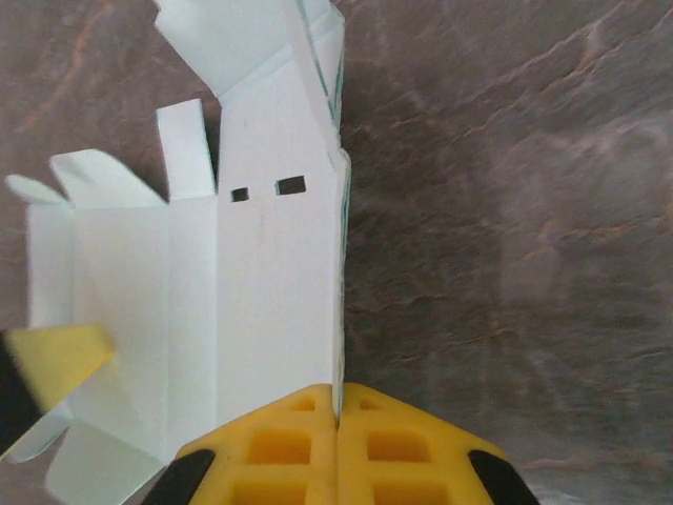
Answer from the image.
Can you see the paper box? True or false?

true

